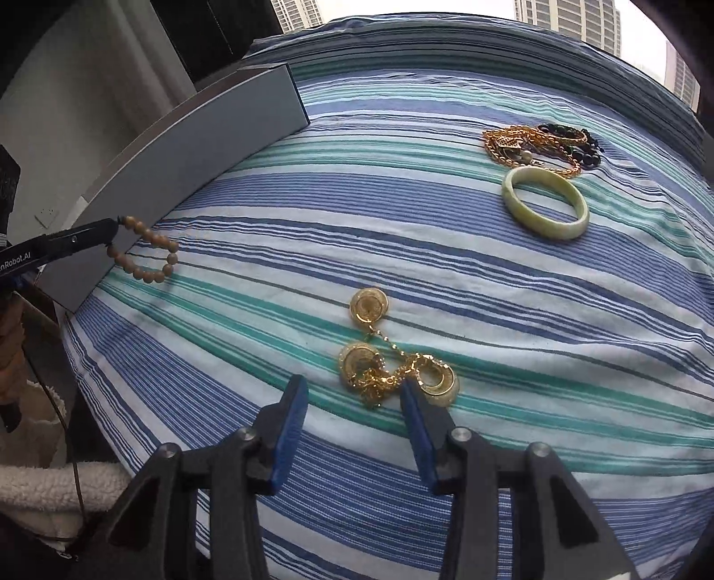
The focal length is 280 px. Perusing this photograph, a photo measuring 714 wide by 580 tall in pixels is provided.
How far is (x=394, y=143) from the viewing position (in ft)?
0.791

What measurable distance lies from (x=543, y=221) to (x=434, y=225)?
0.081 metres

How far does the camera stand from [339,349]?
0.152 meters

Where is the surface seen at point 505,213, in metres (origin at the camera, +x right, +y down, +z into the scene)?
(0.112, -0.070, 0.171)

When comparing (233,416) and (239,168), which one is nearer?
(233,416)

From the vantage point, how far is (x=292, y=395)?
0.104 m

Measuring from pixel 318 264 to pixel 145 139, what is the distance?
1.878 ft

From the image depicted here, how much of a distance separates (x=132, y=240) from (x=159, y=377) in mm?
245

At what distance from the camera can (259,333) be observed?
16.9 cm

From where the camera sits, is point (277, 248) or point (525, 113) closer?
point (277, 248)

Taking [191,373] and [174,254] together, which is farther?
[174,254]

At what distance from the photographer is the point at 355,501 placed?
11.1cm

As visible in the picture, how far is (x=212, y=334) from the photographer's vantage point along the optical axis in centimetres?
17.7

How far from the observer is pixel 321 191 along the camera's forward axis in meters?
0.224

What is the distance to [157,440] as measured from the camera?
0.480 ft

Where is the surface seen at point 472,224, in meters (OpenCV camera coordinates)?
(0.083, -0.058, 0.172)

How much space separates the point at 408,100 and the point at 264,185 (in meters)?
0.237
